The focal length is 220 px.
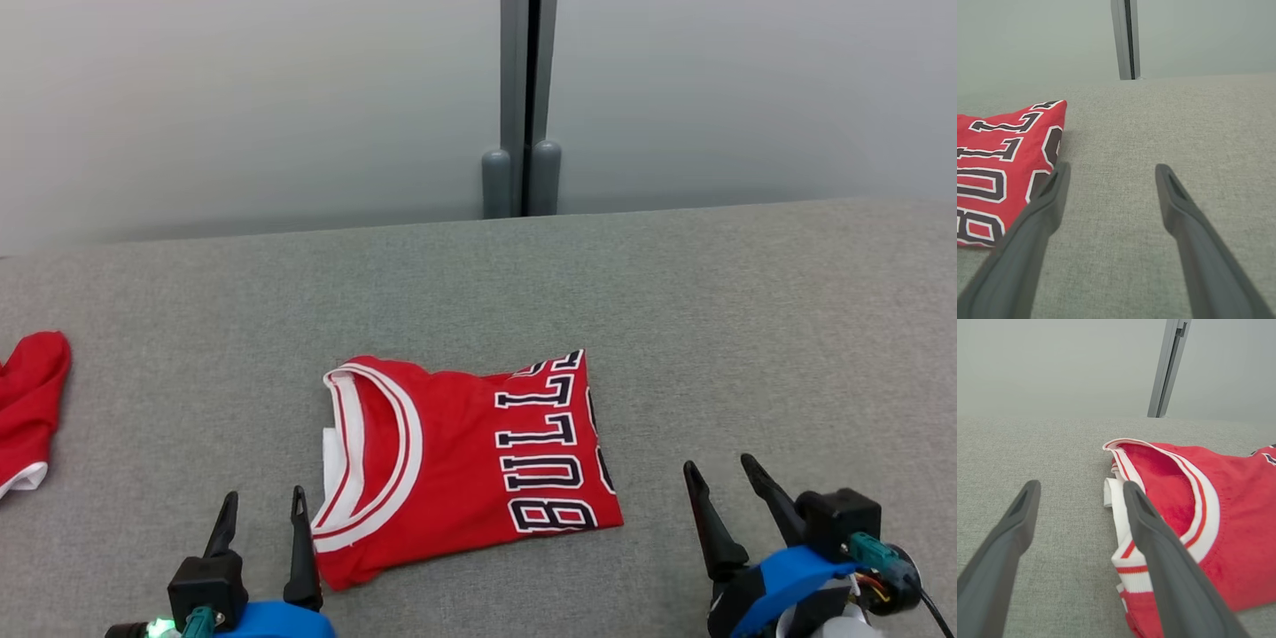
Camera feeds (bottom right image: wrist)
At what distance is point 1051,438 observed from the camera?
305mm

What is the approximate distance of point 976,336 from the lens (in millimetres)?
516

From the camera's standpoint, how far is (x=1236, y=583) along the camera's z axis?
0.136 metres

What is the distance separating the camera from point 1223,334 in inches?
23.70

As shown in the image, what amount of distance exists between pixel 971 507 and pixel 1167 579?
0.638 feet

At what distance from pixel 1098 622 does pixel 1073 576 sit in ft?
0.108

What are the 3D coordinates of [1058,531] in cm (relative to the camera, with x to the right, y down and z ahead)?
(-4.8, 4.5, 18.1)

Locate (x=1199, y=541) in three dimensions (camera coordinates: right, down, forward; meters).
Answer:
(0.052, 0.040, 0.145)

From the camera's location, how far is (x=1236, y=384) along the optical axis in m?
0.689

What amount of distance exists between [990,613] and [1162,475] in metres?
0.171

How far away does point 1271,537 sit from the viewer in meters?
0.156

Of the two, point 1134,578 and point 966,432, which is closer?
point 1134,578

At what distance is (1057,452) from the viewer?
10.75 inches

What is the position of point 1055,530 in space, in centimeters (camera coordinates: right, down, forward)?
(-5.2, 4.4, 18.2)

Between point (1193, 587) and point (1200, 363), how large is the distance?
722 millimetres

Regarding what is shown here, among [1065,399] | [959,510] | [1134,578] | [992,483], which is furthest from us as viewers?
[1065,399]

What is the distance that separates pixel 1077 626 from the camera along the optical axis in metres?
0.135

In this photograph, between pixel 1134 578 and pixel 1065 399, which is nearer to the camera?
pixel 1134 578

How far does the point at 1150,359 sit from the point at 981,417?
0.476 metres

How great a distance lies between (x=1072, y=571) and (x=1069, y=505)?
0.210ft

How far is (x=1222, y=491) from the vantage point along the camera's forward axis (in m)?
0.177

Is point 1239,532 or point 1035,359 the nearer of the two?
point 1239,532

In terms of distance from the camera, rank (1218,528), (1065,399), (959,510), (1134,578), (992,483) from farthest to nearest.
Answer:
(1065,399), (992,483), (959,510), (1218,528), (1134,578)
